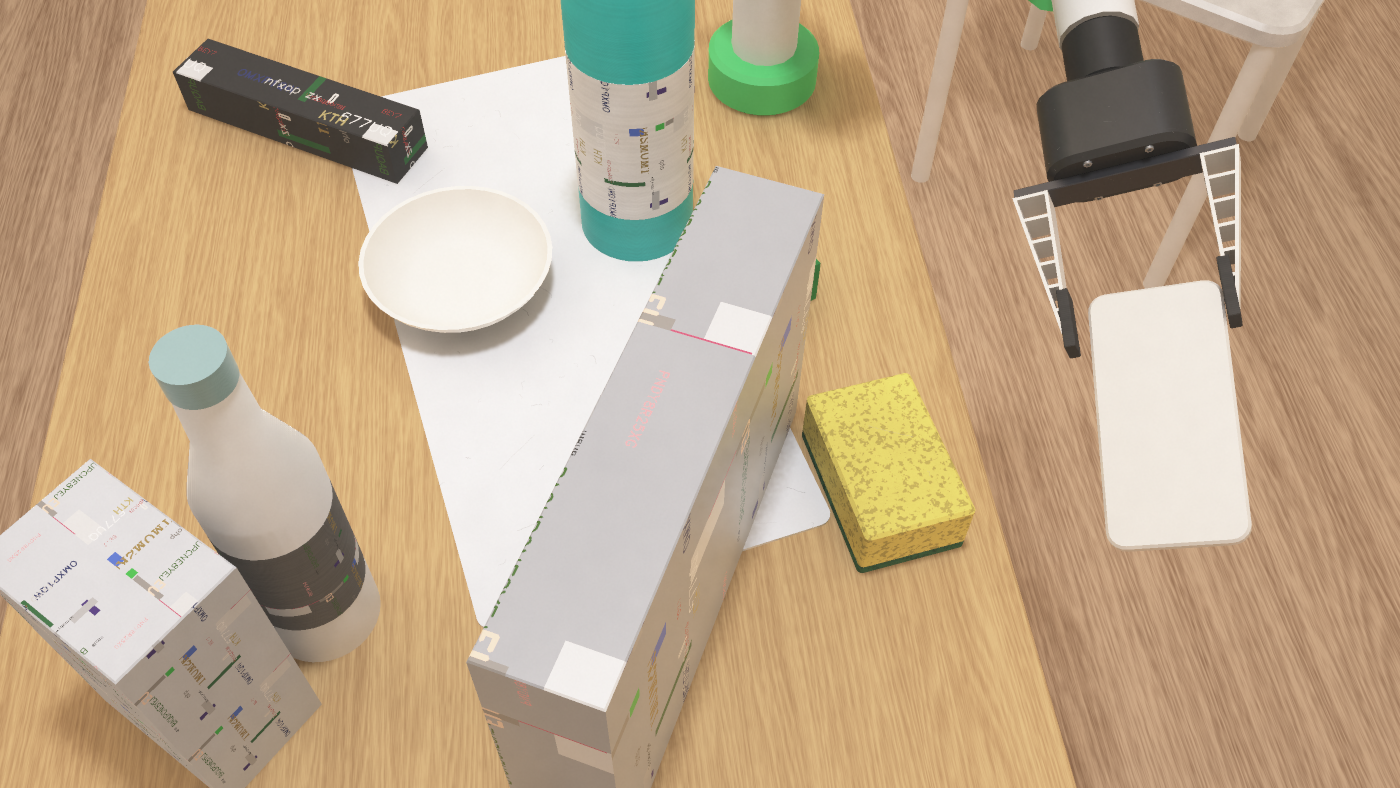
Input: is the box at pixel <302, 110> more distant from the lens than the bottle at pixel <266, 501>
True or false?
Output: True.
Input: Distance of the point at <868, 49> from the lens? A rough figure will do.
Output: 208 cm.
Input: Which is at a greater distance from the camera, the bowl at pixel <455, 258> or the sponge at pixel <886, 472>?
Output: The bowl.
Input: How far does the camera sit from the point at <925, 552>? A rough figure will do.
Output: 70 cm.
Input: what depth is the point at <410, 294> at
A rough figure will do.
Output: 80 cm.
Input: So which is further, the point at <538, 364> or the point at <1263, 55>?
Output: The point at <1263, 55>.
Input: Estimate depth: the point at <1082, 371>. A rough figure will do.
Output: 169 cm.
